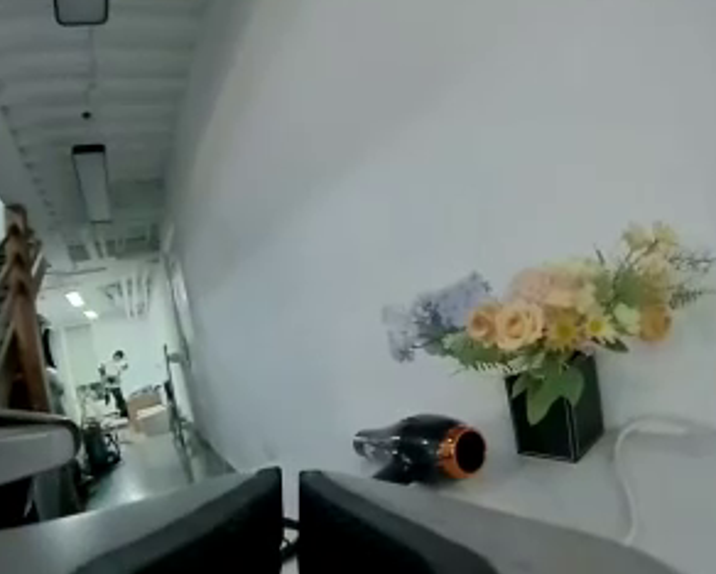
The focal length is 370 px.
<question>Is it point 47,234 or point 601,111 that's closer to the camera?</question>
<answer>point 601,111</answer>
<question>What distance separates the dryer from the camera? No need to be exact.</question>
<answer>0.43 metres</answer>
